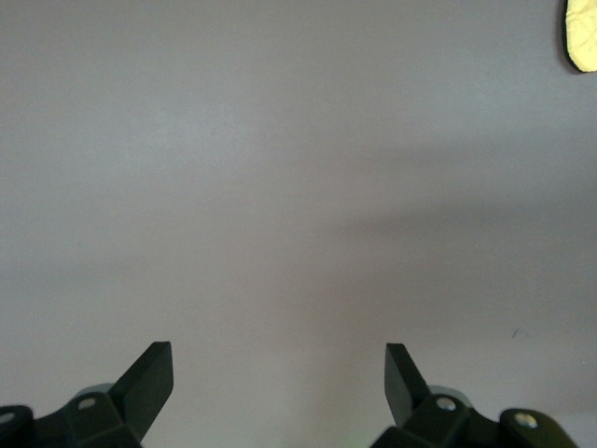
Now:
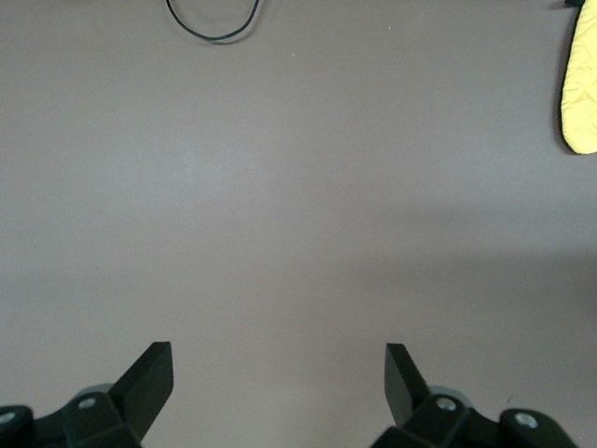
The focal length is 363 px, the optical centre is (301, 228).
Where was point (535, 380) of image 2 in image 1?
[540, 313]
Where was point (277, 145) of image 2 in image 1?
[256, 92]
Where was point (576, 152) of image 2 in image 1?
[581, 70]
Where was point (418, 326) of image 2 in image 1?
[420, 271]
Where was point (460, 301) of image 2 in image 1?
[462, 243]
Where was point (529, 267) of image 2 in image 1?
[532, 200]
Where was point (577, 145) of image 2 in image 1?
[583, 62]
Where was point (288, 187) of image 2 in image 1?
[273, 138]
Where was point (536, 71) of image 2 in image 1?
out of view
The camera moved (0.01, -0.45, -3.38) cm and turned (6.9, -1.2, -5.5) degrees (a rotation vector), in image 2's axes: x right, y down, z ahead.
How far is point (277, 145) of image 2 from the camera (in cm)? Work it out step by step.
In image 1: (256, 92)
Lens distortion: small
Without the rotation = (256, 92) rotated by (-6.9, 1.2, 5.5) degrees = (276, 137)
Parallax in y = 137 - 145 = -8 px, too small to triangulate
Estimated depth ~ 59.2 cm
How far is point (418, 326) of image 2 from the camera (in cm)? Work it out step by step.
In image 1: (420, 271)
Lens distortion: small
Without the rotation = (420, 271) rotated by (-6.9, 1.2, 5.5) degrees = (424, 329)
Parallax in x = 424 - 418 = 6 px, too small to triangulate
Estimated depth ~ 61.3 cm
